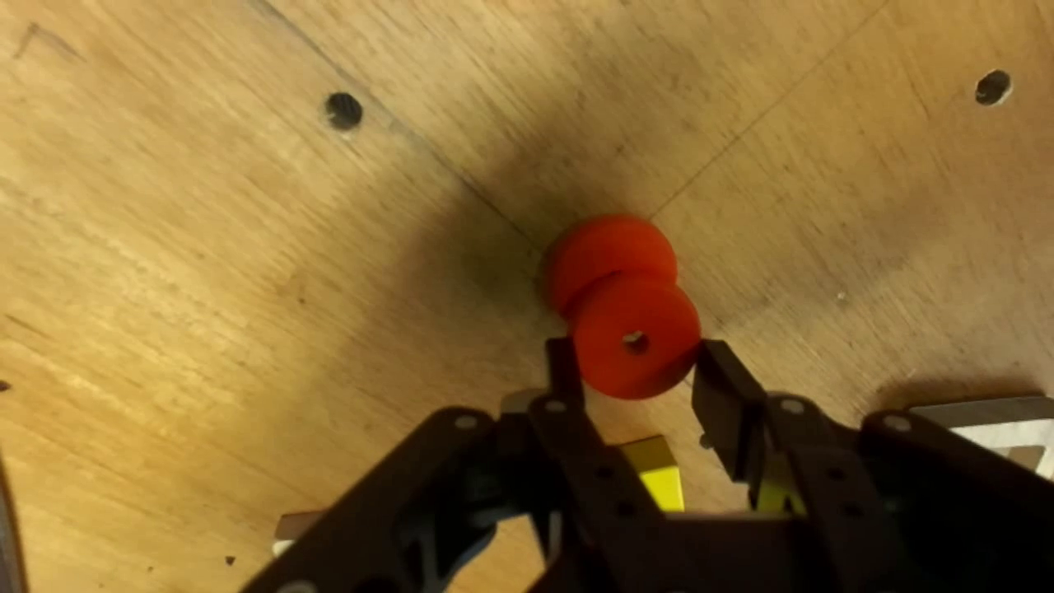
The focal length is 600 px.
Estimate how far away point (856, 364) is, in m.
0.203
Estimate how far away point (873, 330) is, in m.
0.197
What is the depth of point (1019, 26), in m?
0.155
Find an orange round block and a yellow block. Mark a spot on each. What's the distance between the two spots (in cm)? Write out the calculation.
Orange round block: at (635, 318), depth ≈ 15.7 cm
Yellow block: at (649, 454), depth ≈ 20.3 cm
Offset across the image ≈ 4.9 cm
Depth offset = 20.3 - 15.7 = 4.6 cm
Total distance = √(offset across the image² + depth offset²) = √(4.9² + 4.6²) = 6.7 cm
